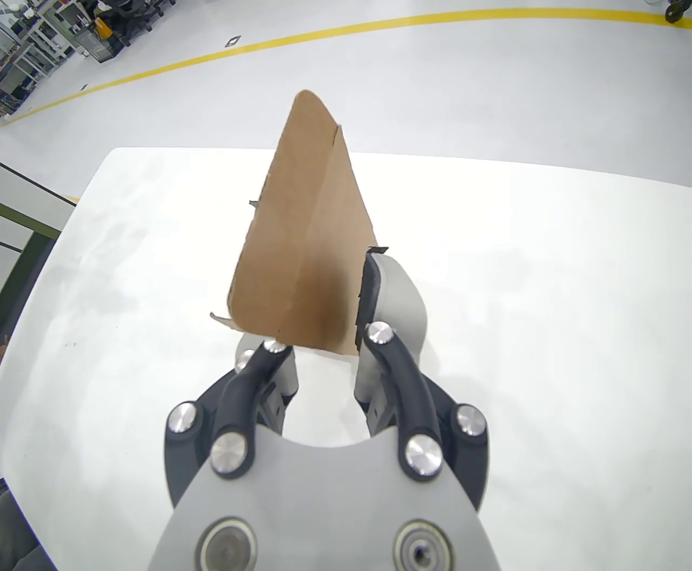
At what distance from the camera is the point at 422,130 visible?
103.7cm

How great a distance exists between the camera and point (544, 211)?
206mm

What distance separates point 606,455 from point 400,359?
189mm

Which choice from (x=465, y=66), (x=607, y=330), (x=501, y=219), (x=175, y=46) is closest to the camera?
(x=607, y=330)

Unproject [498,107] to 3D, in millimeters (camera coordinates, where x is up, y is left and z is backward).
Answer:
(653, -626, -969)

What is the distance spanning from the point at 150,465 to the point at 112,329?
183 millimetres

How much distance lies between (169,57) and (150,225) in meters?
2.46

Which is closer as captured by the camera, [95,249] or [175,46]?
[95,249]

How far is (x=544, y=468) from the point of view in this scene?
154 mm

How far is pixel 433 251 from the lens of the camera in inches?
9.00

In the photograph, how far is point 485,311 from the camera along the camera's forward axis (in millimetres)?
198

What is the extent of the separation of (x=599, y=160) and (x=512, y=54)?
641 mm

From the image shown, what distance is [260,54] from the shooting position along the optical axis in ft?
5.07

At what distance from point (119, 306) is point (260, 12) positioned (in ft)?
7.90

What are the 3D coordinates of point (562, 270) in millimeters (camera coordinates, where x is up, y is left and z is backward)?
(2, -171, -189)

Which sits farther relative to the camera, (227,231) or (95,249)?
(95,249)

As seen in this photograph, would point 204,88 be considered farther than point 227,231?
Yes

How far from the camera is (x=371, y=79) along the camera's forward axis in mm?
1210

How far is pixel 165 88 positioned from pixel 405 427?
2.47m

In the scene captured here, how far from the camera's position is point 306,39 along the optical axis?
4.818ft

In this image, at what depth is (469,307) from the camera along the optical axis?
204 millimetres

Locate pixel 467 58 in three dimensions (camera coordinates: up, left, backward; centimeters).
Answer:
(97.4, -58.0, -109.9)

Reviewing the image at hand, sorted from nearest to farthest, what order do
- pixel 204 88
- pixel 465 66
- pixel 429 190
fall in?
1. pixel 429 190
2. pixel 465 66
3. pixel 204 88
